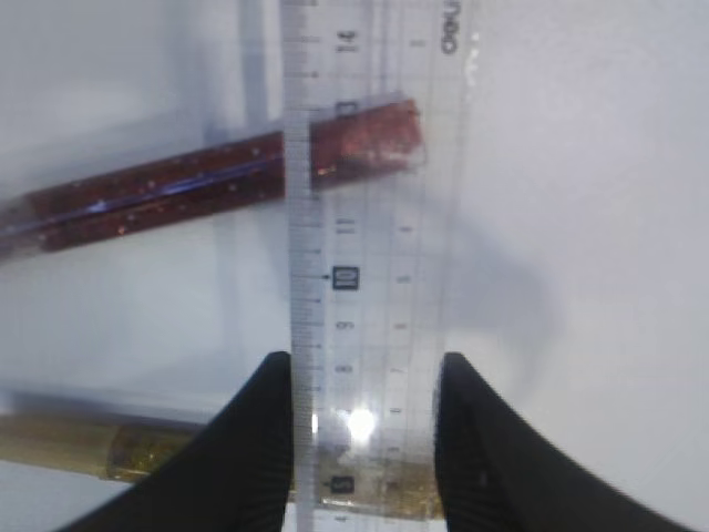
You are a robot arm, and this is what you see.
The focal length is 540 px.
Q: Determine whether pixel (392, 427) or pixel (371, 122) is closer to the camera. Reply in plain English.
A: Between pixel (371, 122) and pixel (392, 427), the nearer to the camera turns out to be pixel (371, 122).
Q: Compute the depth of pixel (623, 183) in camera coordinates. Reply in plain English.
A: Pixel (623, 183) lies at roughly 5 inches from the camera.
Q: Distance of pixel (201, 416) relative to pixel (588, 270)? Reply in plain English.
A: A string stretched from pixel (588, 270) to pixel (201, 416) would measure 4 inches.
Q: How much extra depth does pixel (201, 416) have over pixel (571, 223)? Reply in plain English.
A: The depth gap between pixel (571, 223) and the farther pixel (201, 416) is 1 inch.
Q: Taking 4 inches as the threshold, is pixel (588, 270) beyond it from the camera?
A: yes
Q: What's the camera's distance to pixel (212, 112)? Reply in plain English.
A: Pixel (212, 112) is at a depth of 5 inches.
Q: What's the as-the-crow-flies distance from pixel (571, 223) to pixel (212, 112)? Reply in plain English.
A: A string stretched from pixel (571, 223) to pixel (212, 112) would measure 3 inches.
